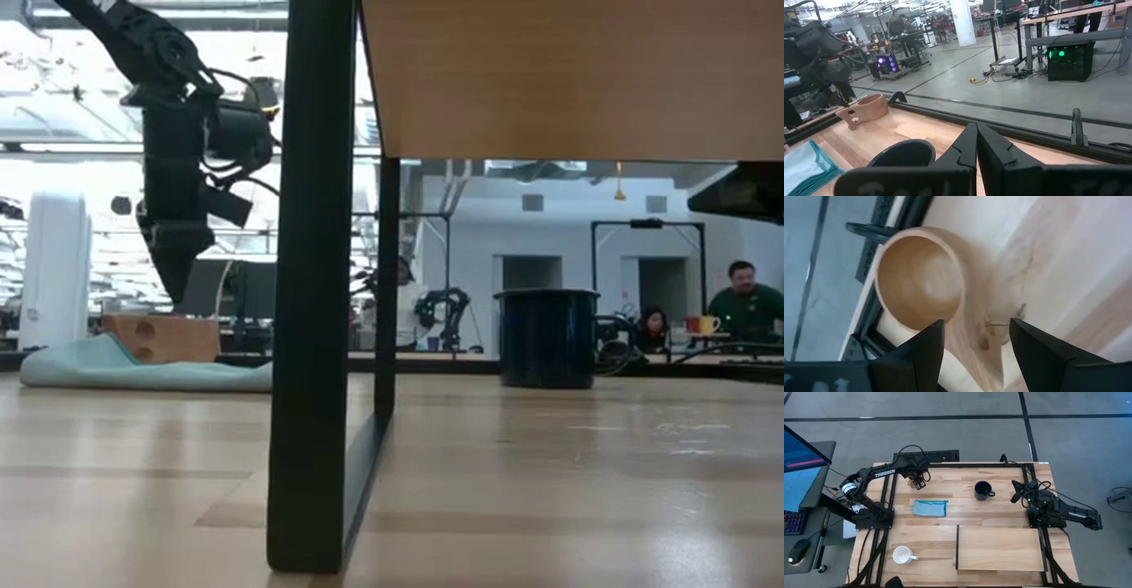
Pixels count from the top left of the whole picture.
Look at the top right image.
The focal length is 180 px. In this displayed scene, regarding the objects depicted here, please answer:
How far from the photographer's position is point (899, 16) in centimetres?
482.4

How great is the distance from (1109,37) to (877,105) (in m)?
2.828

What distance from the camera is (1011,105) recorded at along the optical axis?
2218 millimetres

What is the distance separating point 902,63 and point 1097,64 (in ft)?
14.090

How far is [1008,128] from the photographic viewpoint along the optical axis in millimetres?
381

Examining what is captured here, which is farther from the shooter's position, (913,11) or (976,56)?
(913,11)

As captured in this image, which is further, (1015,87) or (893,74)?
(893,74)

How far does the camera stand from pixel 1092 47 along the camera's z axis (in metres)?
2.255

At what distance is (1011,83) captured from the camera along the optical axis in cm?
282.9

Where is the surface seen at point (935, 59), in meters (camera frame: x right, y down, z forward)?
(-0.695, -1.205, 5.415)

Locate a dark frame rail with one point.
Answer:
(1001, 131)

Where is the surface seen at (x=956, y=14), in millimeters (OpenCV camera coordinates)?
(-58, -2508, 5245)

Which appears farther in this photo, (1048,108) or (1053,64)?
(1053,64)

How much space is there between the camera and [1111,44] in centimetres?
268.1

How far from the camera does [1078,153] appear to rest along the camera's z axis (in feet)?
0.953

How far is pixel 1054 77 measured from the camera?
2.556 metres

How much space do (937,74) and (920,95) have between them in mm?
1120

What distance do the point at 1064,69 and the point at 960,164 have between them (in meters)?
2.834
